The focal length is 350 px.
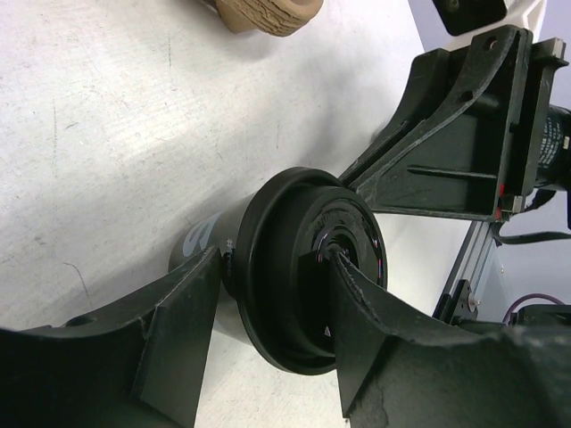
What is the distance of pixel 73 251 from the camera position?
0.557ft

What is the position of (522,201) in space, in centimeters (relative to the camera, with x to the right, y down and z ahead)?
(12.8, -0.9, 18.7)

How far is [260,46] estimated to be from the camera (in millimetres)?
273

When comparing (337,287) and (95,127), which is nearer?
(337,287)

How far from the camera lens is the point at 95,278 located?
0.175 metres

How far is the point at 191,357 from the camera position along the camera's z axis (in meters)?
0.107

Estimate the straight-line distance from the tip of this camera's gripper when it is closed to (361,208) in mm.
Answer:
47

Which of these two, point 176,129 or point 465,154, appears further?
point 176,129

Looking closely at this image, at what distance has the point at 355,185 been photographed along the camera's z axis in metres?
0.170

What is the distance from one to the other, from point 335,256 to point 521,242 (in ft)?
2.249

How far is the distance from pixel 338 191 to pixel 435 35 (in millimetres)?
505

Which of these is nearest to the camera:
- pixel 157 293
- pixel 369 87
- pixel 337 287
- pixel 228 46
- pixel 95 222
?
pixel 157 293

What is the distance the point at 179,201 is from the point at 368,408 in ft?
0.550

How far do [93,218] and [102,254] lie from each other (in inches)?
0.74

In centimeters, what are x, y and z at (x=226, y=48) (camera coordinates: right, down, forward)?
(-4.1, -12.1, 24.9)

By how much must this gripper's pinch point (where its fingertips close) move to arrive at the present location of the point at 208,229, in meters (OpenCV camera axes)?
(-0.032, -0.011, 0.026)

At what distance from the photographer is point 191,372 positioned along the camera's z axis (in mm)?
107

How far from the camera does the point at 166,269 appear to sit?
0.202m

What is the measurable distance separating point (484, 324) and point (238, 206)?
0.409 metres

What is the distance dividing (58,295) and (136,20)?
0.159m

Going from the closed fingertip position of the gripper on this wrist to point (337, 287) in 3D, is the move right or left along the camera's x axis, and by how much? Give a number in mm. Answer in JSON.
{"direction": "right", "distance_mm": 23}

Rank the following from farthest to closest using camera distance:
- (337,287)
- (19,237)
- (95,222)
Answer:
(95,222), (19,237), (337,287)

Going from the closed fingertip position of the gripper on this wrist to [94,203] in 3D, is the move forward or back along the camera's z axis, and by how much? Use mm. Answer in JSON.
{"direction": "forward", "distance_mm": 29}

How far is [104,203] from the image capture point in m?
0.182

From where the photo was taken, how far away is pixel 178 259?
0.192 m

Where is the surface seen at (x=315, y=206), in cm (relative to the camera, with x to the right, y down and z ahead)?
(1.2, -0.5, 13.5)

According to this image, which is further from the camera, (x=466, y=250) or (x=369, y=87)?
(x=466, y=250)
